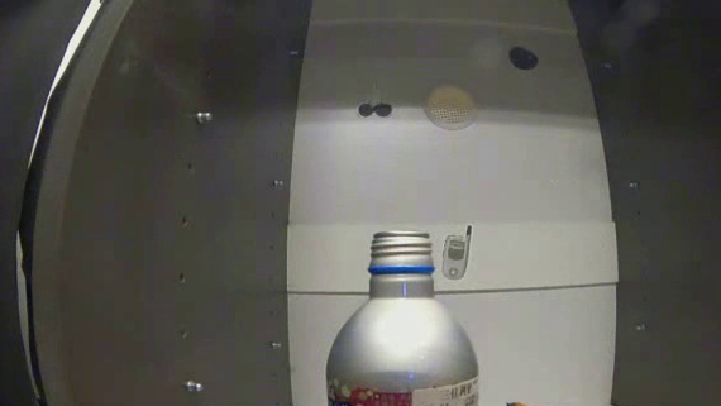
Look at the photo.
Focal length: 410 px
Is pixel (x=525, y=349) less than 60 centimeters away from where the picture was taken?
yes
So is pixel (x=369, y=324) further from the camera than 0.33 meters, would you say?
no
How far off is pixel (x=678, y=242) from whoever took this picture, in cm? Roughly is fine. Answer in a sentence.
The distance from the camera to pixel (x=678, y=242) is 26 centimeters.
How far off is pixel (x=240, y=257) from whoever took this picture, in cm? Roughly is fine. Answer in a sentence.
Looking through the camera, pixel (x=240, y=257) is about 28 centimeters away.
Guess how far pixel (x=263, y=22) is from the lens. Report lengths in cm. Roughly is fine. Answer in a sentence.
The depth of pixel (x=263, y=22) is 31 centimeters.
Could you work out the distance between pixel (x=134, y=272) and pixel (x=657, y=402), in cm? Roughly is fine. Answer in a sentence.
Between pixel (x=134, y=272) and pixel (x=657, y=402), the distance is 42 centimeters.
